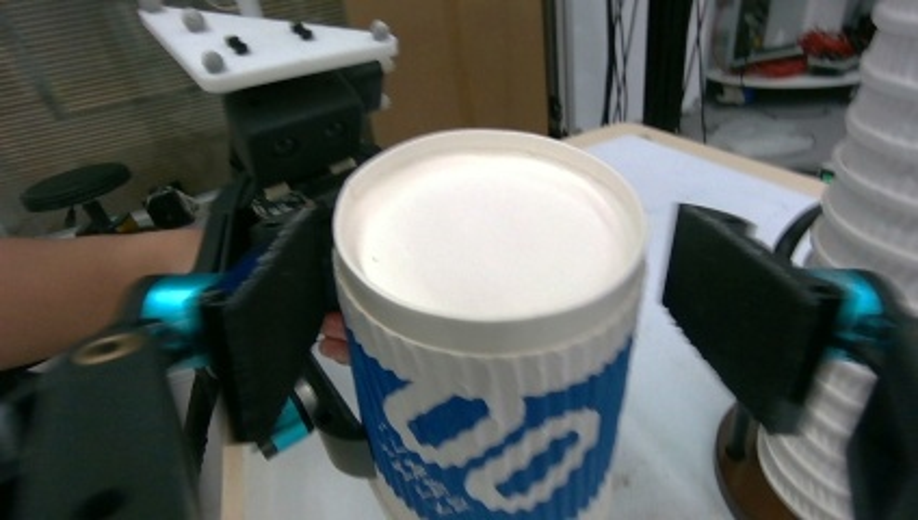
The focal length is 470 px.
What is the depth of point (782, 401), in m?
0.073
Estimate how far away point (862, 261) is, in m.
0.139
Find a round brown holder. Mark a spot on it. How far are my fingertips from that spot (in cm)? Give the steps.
Where the fingertips would meet: at (496, 286), depth ≈ 11.2 cm
Round brown holder: at (737, 488), depth ≈ 20.9 cm
Ahead = object depth - fingertip depth = 20.9 - 11.2 = 9.7 cm
Right of the fingertips ≈ 11.6 cm
Down from the fingertips ≈ 9.6 cm
Distance = √(ahead² + right² + down²) = √(9.7² + 11.6² + 9.6²) = 17.9 cm
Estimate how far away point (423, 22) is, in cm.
173.2
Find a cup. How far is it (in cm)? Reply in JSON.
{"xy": [488, 224], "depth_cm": 8.8}
